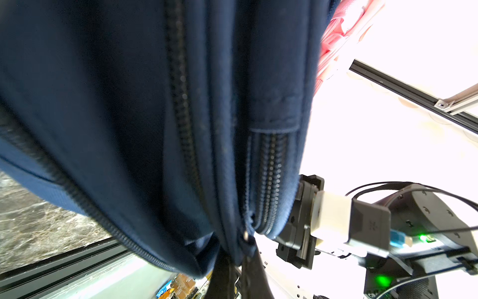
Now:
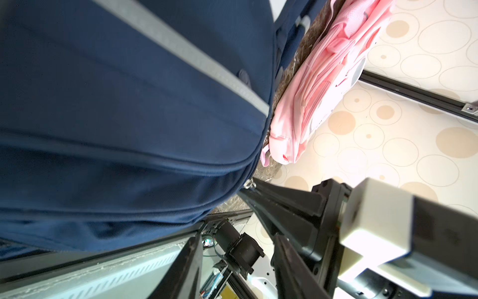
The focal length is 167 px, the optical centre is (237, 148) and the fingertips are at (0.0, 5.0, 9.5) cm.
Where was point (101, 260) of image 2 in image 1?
[87, 272]
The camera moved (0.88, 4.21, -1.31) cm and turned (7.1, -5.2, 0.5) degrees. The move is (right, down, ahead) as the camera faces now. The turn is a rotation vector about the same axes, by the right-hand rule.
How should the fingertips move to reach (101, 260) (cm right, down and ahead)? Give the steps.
Match in image 1: (87, 272)
Lens distortion: small
With the camera's turn undone = (87, 272) rotated by (-7.1, 5.2, -0.5) degrees = (100, 297)
Disparity in y = 297 - 260 = 37 px
Pixels from centre = 297 - 148 = 149 px
Depth = (focal length · move down - pixels from centre · move ahead) / disparity = (167 · 4.21 - 149 · (-1.31)) / 37 = (703.07 - (-195.19)) / 37 = 898.26 / 37 = 24.3 cm
Right of the camera ≈ -19.8 cm
Down from the camera ≈ 15.2 cm
Offset = (right, down, depth) - fingertips = (-19.8, 15.2, 24.3) - (0.0, 5.0, 9.5) = (-19.8, 10.2, 14.8) cm
Is that point where the fingertips would close? no
